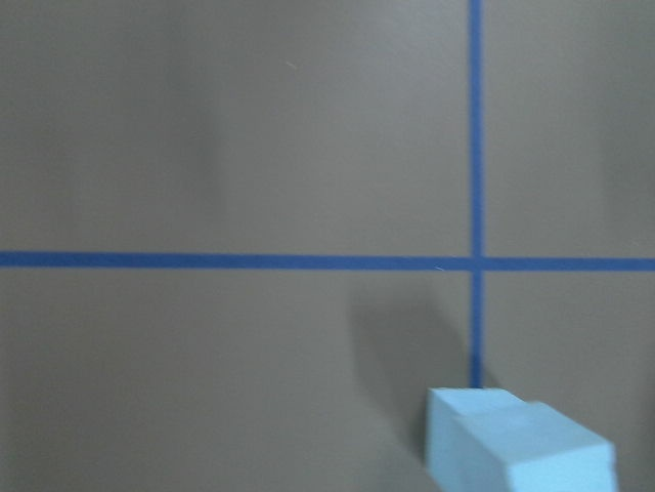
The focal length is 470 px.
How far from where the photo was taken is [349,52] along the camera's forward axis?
1.036ft

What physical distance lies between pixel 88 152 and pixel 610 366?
0.402 metres

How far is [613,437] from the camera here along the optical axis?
36.9cm

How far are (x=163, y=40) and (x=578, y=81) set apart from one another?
289 mm

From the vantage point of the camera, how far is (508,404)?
0.296 m

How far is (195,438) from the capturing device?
0.317 metres

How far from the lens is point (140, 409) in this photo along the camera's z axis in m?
0.310

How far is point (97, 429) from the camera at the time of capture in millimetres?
306

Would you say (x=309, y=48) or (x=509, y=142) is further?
(x=509, y=142)

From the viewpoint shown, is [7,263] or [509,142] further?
[509,142]

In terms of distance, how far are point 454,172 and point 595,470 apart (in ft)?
0.644

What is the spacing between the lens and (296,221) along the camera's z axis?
1.046ft

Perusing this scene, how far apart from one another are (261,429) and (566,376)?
0.757 ft

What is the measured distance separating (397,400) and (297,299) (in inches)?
4.06

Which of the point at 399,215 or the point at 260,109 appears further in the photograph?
the point at 399,215

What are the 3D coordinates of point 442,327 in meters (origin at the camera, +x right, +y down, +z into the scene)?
(0.082, 0.057, 0.341)

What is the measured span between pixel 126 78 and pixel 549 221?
0.305m

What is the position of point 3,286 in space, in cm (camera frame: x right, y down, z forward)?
(-19.9, 2.4, 29.1)

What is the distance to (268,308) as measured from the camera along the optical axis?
320 mm

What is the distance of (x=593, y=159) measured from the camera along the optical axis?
35.0 cm

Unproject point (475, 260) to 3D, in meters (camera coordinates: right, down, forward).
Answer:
(0.106, 0.009, 0.341)
